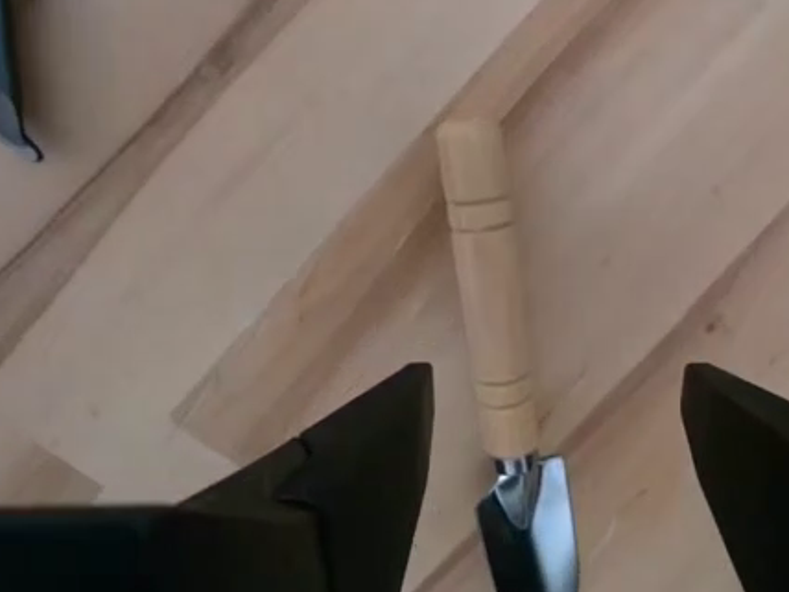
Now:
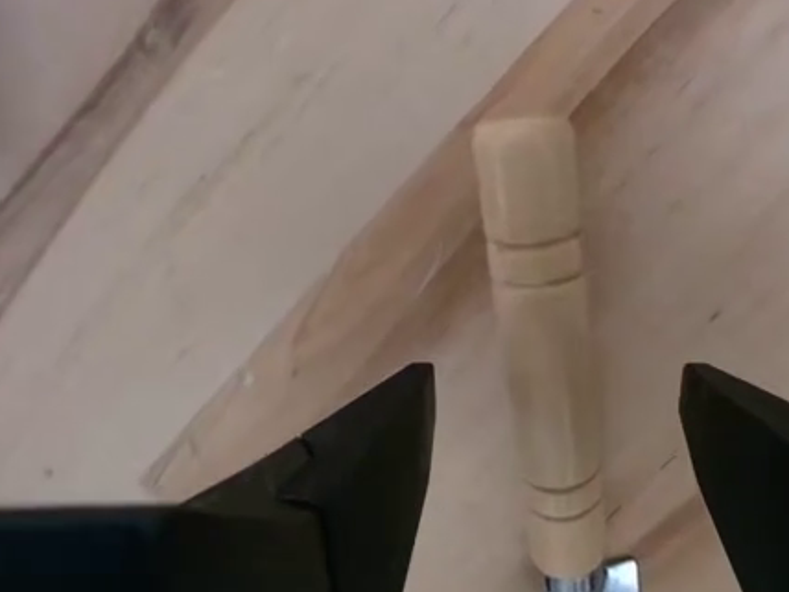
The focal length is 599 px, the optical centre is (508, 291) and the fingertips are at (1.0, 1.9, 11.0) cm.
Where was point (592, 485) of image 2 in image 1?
[524, 383]
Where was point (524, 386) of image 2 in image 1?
[472, 302]
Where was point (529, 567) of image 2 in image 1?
[483, 461]
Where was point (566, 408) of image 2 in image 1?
[504, 319]
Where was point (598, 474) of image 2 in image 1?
[529, 375]
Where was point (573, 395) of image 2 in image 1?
[508, 309]
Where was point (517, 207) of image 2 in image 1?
[467, 177]
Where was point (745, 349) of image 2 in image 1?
[627, 285]
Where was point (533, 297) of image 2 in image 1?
[479, 239]
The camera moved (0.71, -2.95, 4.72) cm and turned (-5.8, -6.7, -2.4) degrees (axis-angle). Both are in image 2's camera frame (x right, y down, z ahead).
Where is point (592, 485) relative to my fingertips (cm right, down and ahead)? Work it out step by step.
Match in image 1: (524, 383)
Lens distortion: small
Corrected for the turn = (524, 383) rotated by (5.8, 6.7, 2.4) degrees = (592, 324)
Disparity in y = 324 - 485 = -161 px
Pixels from centre = 324 - 291 = 33 px
Depth = (focal length × move down - pixels from centre × move ahead) / disparity = (599 × (-2.95) - 33 × 4.72) / (-161) = (-1767.05 - 155.76) / (-161) = -1922.81 / (-161) = 11.9 cm
Right of the camera = (x - centre x) × depth / focal length = (592 - 508) × 11.9 / 599 = 1.7 cm
Down from the camera = (y - centre y) × depth / focal length = (485 - 291) × 11.9 / 599 = 3.9 cm
From the fingertips = (right, down, depth) - fingertips = (1.7, 3.9, 11.9) - (1.0, 1.9, 11.0) = (0.7, 2.0, 0.9) cm
If I closed now, would that point be between the fingertips? no
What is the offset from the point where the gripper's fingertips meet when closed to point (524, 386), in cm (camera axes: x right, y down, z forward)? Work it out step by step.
Match in image 1: (472, 302)
Lens distortion: small
Corrected for the turn = (472, 302) rotated by (5.8, 6.7, 2.4) degrees = (543, 241)
Disparity in y = 241 - 386 = -145 px
Pixels from centre = 241 - 291 = -50 px
Depth = (focal length × move down - pixels from centre × move ahead) / disparity = (599 × (-2.95) - (-50) × 4.72) / (-145) = (-1767.05 - (-236)) / (-145) = -1531.05 / (-145) = 10.6 cm
Right of the camera = (x - centre x) × depth / focal length = (524 - 508) × 10.6 / 599 = 0.3 cm
Down from the camera = (y - centre y) × depth / focal length = (386 - 291) × 10.6 / 599 = 1.7 cm
From the fingertips = (right, down, depth) - fingertips = (0.3, 1.7, 10.6) - (1.0, 1.9, 11.0) = (-0.7, -0.2, -0.4) cm
If I closed now, would that point be between the fingertips? yes
